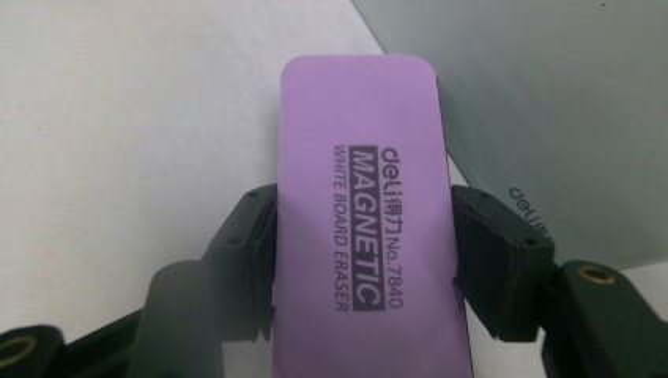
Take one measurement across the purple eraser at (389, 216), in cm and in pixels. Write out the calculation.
Physical span ≈ 4.1 cm
Opposite edges: (279, 216), (451, 216)
Apparent span = 451 − 279 = 172 px
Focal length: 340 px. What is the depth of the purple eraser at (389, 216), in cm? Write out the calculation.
Distance from the camera = focal length × physical span ÷ apparent span = 340 × 4.1 ÷ 172 = 8.1 cm
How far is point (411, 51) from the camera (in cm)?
13.4
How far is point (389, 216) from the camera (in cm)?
8.7
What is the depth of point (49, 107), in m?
0.133
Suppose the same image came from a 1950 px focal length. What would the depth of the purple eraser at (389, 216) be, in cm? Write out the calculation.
Distance from the camera = focal length × physical span ÷ apparent span = 1950 × 4.1 ÷ 172 = 46.5 cm
